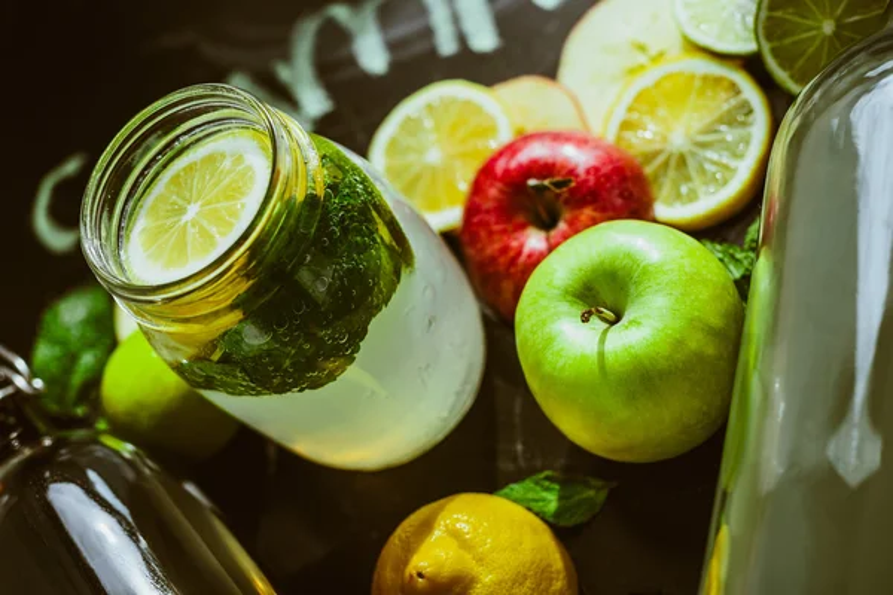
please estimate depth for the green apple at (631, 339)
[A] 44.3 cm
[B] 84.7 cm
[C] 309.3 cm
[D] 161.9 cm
[A] 44.3 cm
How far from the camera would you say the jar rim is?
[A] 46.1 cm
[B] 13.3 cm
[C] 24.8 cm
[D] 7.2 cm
[A] 46.1 cm
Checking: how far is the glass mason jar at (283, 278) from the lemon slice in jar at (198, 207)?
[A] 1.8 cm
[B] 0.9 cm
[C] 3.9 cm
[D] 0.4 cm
[C] 3.9 cm
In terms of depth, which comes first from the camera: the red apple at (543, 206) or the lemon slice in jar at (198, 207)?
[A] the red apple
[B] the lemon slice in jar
[B] the lemon slice in jar
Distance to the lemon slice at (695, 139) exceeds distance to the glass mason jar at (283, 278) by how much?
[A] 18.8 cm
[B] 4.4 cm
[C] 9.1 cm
[C] 9.1 cm
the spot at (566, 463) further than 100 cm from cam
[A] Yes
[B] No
[B] No
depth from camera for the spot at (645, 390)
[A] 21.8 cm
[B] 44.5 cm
[B] 44.5 cm
